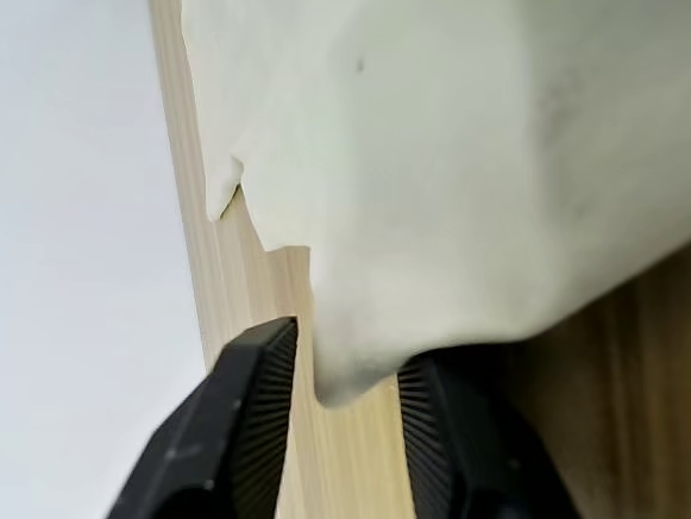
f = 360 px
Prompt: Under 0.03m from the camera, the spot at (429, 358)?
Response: No.

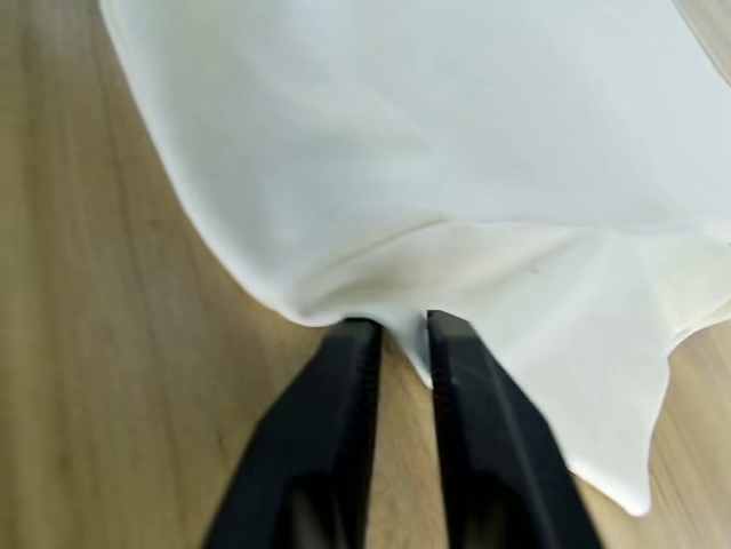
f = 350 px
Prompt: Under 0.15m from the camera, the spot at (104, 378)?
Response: Yes.

